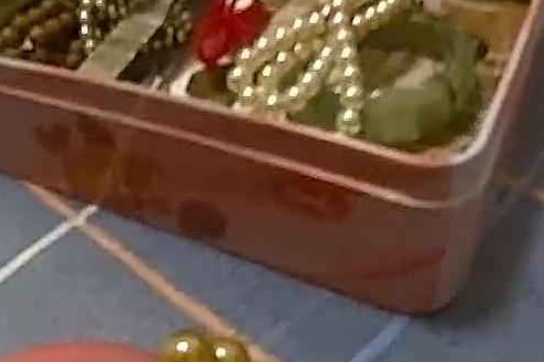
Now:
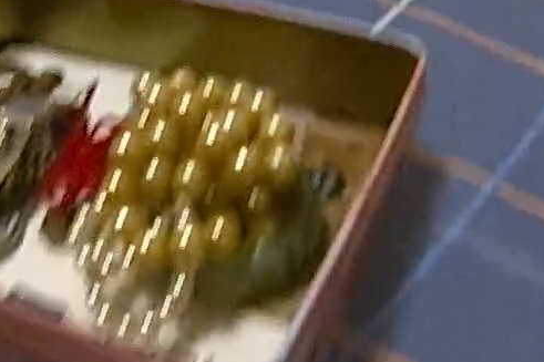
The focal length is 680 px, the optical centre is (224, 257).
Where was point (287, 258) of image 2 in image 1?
[448, 100]
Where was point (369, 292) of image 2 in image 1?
[525, 141]
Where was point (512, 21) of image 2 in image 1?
out of view
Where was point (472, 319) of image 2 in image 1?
out of view
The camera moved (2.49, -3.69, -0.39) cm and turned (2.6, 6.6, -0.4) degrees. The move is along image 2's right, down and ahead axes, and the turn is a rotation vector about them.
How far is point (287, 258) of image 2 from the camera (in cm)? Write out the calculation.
In image 1: (448, 100)
Lens distortion: too large to triangulate
Depth by eye ≈ 19.9 cm
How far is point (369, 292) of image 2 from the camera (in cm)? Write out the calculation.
In image 1: (525, 141)
Lens distortion: too large to triangulate
Depth by eye ≈ 20.7 cm
